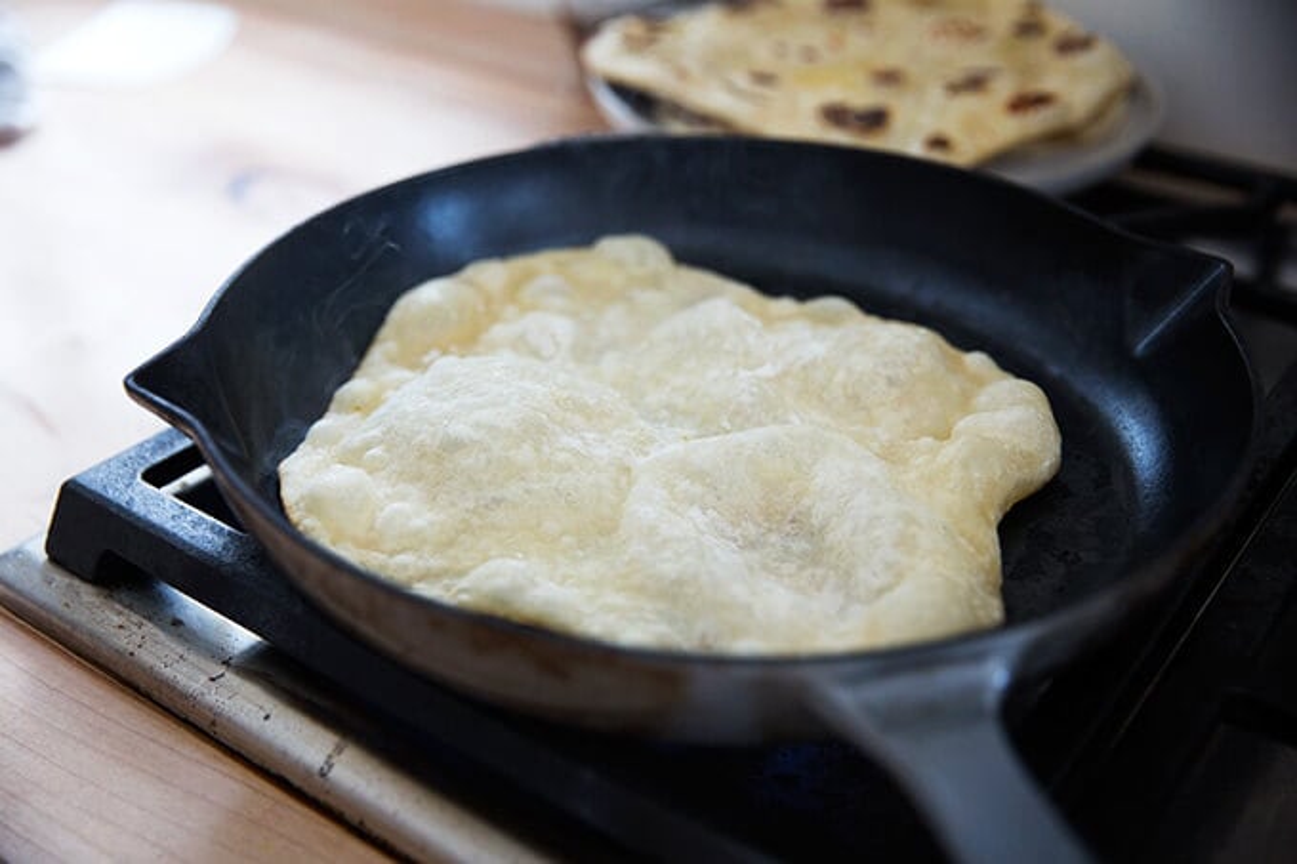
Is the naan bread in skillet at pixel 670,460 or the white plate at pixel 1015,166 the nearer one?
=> The naan bread in skillet, by the look of it.
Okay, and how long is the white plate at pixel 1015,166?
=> Looks like 216 mm.
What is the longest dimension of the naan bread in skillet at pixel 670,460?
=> I make the naan bread in skillet at pixel 670,460 about 208 mm.
